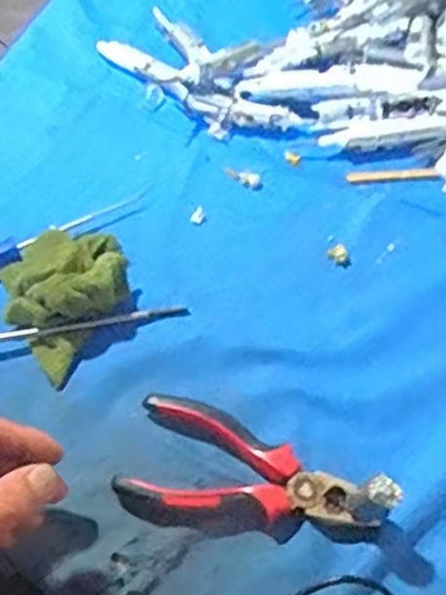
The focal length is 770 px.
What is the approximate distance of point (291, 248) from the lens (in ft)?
1.902

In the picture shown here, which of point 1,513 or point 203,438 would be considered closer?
point 1,513

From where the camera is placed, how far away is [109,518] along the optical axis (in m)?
0.464

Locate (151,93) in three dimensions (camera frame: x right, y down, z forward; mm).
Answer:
(-62, -176, 663)

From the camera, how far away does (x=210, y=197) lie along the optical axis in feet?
2.004

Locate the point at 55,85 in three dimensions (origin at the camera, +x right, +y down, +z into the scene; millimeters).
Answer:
(-148, -188, 672)

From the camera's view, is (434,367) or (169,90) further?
(169,90)

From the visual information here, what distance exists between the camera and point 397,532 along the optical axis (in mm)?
458

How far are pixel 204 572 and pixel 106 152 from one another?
0.345 meters

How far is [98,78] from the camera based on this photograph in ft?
2.235

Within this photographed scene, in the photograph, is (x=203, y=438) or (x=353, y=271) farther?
(x=353, y=271)

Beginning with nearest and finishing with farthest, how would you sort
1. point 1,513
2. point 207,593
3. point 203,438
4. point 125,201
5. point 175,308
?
point 1,513, point 207,593, point 203,438, point 175,308, point 125,201

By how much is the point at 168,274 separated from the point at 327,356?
0.133 meters

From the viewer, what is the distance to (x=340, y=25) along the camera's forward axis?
69.7 centimetres

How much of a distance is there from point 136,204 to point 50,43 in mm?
215

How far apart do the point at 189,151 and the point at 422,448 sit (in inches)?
11.89

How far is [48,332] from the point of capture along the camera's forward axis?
1.724 feet

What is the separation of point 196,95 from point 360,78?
13.6 centimetres

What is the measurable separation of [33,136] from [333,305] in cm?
28.4

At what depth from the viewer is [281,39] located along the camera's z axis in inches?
27.32

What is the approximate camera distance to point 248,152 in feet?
2.086

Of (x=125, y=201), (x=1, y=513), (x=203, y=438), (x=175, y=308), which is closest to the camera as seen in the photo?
(x=1, y=513)

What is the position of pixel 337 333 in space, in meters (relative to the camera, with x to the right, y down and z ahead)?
(0.078, 0.025, 0.535)
